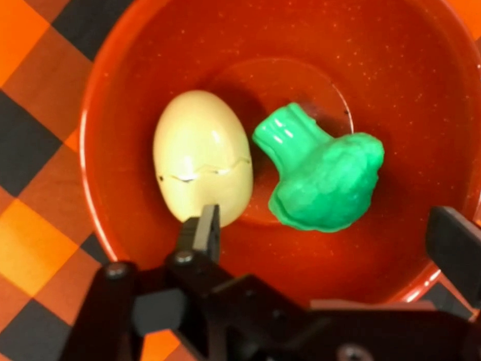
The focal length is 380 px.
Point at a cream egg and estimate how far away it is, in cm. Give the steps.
Position in the image: (202, 163)
Edges: (154, 166), (249, 152)
Span in pixels = sqrt((249 - 154)^2 + (166 - 152)^2) = 96 px
Actual span ≈ 4.3 cm
Distance = focal length * actual span / span in pixels = 380 * 4.3 / 96 = 17.0 cm
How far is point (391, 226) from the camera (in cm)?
18.5
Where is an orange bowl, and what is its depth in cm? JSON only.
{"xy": [365, 55], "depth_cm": 17.7}
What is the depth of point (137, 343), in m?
0.11
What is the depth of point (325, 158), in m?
0.16
